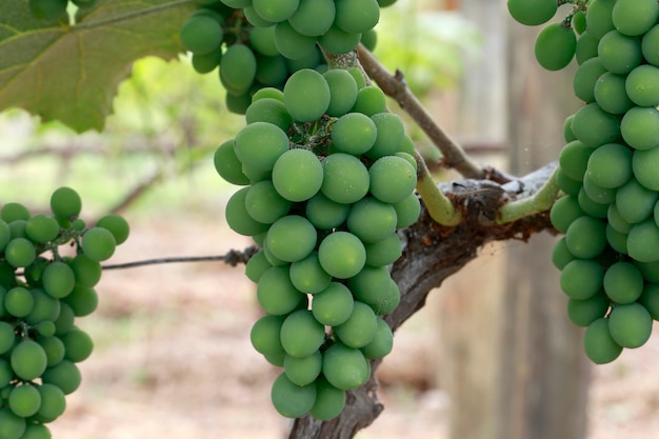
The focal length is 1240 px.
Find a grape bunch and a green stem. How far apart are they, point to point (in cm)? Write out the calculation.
Grape bunch: pixel (322, 230), depth: about 42.0 cm
Green stem: pixel (435, 197), depth: about 49.7 cm
Offset in the image plane: about 4.6 cm
Depth offset = 49.7 - 42.0 = 7.7 cm
Total distance = sqrt(offset in the image plane^2 + depth offset^2) = sqrt(4.6^2 + 7.7^2) = 9.0 cm
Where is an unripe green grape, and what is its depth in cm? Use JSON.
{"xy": [298, 175], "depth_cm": 39.5}
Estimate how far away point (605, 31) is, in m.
0.425
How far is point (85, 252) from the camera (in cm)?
50.1
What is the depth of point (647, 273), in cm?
45.7
